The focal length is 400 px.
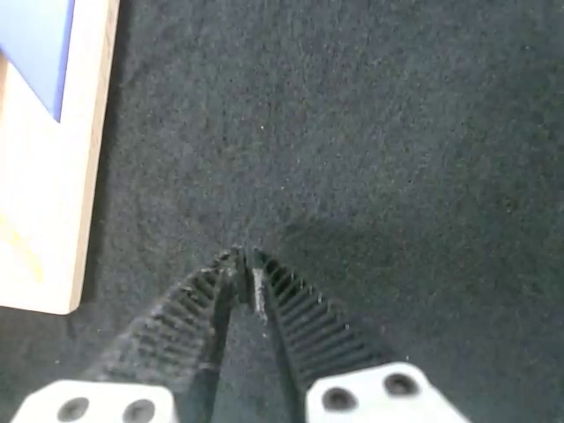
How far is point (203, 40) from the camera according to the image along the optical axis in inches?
5.42

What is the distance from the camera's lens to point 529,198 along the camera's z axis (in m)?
0.14

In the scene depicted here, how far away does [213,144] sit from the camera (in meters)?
0.14

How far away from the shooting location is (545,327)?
15.0 cm

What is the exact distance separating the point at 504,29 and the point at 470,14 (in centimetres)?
1.3

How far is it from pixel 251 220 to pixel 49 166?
0.07 m

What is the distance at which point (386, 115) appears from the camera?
0.14 metres

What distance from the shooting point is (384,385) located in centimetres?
7.7

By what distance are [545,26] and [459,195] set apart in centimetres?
6.6

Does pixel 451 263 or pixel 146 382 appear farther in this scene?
pixel 451 263

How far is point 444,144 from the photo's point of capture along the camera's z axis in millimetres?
143

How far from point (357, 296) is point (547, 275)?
0.07 m

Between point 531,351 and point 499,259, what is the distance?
38mm

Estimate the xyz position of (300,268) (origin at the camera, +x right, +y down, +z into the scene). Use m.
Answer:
(0.009, 0.023, 0.145)

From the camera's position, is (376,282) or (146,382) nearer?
(146,382)

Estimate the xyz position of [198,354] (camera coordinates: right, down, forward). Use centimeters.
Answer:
(-1.7, 3.2, 8.5)

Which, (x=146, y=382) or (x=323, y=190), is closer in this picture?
(x=146, y=382)

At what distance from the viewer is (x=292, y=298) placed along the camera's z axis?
106mm

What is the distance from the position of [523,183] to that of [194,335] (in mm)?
126

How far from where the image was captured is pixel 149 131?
0.459 ft

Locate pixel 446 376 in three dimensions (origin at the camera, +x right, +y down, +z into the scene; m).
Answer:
(0.063, 0.064, 0.150)
